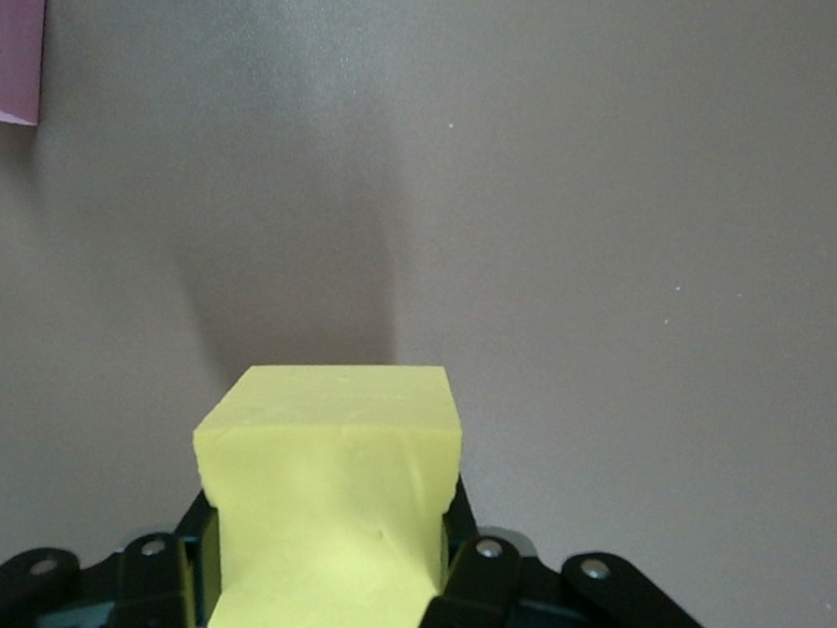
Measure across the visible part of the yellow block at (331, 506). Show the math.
Real span ≈ 5.4 cm
Edges: (218, 506), (447, 506)
Apparent span = 447 - 218 = 229 px
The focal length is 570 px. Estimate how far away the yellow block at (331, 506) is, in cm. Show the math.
Depth = focal length × real span / apparent span = 570 × 5.4 / 229 = 13.4 cm
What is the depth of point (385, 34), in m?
0.22
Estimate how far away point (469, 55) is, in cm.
22.3
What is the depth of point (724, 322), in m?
0.25
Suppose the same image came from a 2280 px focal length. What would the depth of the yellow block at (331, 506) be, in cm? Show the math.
Depth = focal length × real span / apparent span = 2280 × 5.4 / 229 = 53.8 cm
